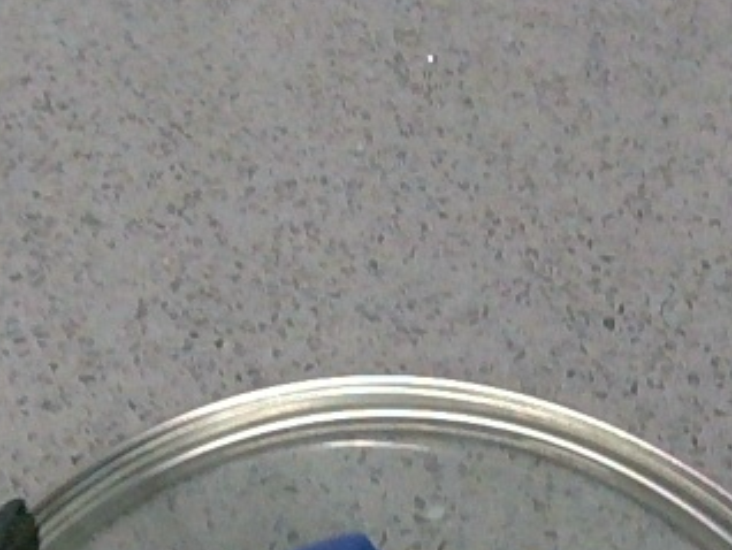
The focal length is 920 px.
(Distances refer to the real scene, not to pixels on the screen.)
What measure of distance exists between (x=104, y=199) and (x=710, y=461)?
14.7cm

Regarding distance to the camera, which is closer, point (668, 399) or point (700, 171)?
point (668, 399)

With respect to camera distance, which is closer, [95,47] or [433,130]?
[433,130]

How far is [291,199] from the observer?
0.225m

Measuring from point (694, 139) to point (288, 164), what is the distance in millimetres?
105

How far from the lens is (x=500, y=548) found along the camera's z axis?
0.159 m

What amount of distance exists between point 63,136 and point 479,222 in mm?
110

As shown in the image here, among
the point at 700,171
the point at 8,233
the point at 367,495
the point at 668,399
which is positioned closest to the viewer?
the point at 367,495

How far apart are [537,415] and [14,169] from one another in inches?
5.62

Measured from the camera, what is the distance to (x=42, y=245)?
0.693ft

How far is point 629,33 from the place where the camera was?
0.933 ft

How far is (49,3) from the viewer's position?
28.7 cm

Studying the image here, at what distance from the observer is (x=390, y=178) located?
0.232 m

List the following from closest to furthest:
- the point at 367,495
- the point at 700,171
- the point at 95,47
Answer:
the point at 367,495 < the point at 700,171 < the point at 95,47

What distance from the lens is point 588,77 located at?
267 mm

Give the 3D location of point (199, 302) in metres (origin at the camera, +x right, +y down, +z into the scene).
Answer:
(-0.037, 0.006, 0.199)

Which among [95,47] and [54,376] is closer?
[54,376]

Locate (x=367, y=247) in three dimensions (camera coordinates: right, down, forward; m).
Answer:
(0.000, -0.006, 0.214)

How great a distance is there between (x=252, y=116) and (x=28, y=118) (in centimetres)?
6.0

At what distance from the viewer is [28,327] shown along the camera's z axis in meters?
0.192

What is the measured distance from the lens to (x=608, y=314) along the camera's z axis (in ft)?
0.665

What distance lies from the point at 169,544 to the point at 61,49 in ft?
0.556

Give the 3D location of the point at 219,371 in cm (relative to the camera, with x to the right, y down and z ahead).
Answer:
(-3.0, 2.0, 18.5)
